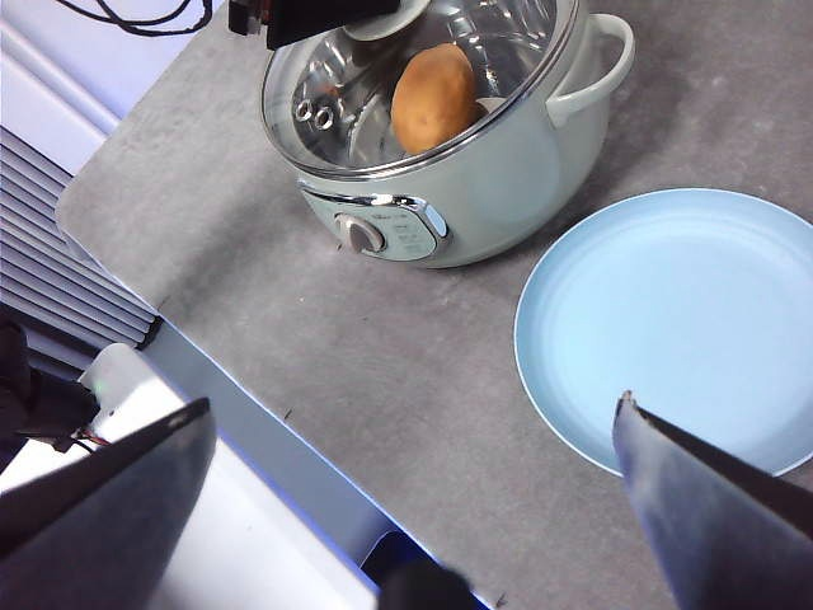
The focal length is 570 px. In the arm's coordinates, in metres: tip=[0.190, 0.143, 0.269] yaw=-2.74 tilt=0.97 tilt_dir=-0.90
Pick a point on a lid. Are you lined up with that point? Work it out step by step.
Lid: pixel (328, 88)
Going straight down, the gripper lands at: (567, 565)
Offset right in the picture ≈ -0.136 m
Offset up in the picture ≈ 0.354 m
Picture right, in the arm's axes = (cos(yaw), sin(yaw)) = (cos(-2.74), sin(-2.74)) = (-0.920, -0.391)
Picture up, in the arm's axes = (-sin(yaw), cos(yaw)) = (0.391, -0.920)
Move = offset right · picture right + offset up · picture up = -0.136 · (-0.920, -0.391) + 0.354 · (0.391, -0.920) = (0.264, -0.273) m
New position = tip + move = (0.190, 0.143) + (0.264, -0.273) = (0.454, -0.130) m
Distance to move = √(0.264² + (-0.273)²) = 0.380 m
Lined up (within 0.02 m)? 0.380 ≥ 0.02, so no
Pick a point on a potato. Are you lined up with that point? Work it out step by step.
Potato: pixel (433, 101)
Going straight down, the gripper lands at: (567, 565)
Offset right in the picture ≈ -0.044 m
Offset up in the picture ≈ 0.299 m
Picture right, in the arm's axes = (cos(yaw), sin(yaw)) = (cos(-2.74), sin(-2.74)) = (-0.920, -0.391)
Picture up, in the arm's axes = (-sin(yaw), cos(yaw)) = (0.391, -0.920)
Move = offset right · picture right + offset up · picture up = -0.044 · (-0.920, -0.391) + 0.299 · (0.391, -0.920) = (0.157, -0.258) m
New position = tip + move = (0.190, 0.143) + (0.157, -0.258) = (0.347, -0.115) m
Distance to move = √(0.157² + (-0.258)²) = 0.302 m
Lined up (within 0.02 m)? 0.302 ≥ 0.02, so no
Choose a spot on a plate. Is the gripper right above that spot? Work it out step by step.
Plate: pixel (673, 298)
Going straight down, the gripper lands at: (567, 565)
Offset right in the picture ≈ 0.092 m
Offset up in the picture ≈ 0.157 m
Picture right, in the arm's axes = (cos(yaw), sin(yaw)) = (cos(-2.74), sin(-2.74)) = (-0.920, -0.391)
Picture up, in the arm's axes = (-sin(yaw), cos(yaw)) = (0.391, -0.920)
Move = offset right · picture right + offset up · picture up = 0.092 · (-0.920, -0.391) + 0.157 · (0.391, -0.920) = (-0.023, -0.180) m
New position = tip + move = (0.190, 0.143) + (-0.023, -0.180) = (0.167, -0.037) m
Distance to move = √((-0.023)² + (-0.180)²) = 0.181 m
Lined up (within 0.02 m)? 0.181 ≥ 0.02, so no
